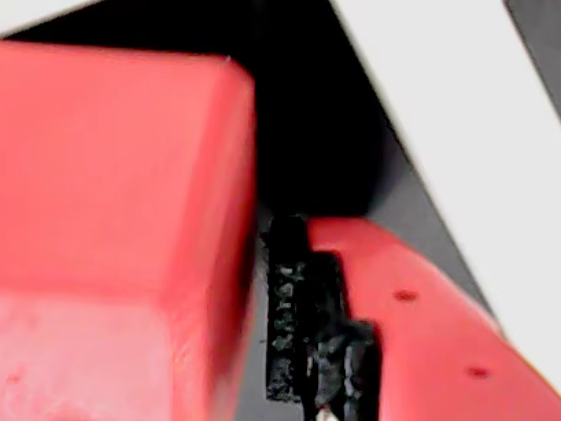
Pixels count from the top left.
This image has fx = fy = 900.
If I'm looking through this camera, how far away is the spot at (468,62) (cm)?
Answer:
About 12.0cm
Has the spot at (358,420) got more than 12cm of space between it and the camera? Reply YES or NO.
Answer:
NO
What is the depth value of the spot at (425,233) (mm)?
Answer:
About 134mm
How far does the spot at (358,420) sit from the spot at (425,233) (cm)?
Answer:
About 5.1cm
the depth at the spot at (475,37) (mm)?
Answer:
About 119mm
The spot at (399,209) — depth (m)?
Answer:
About 0.133m
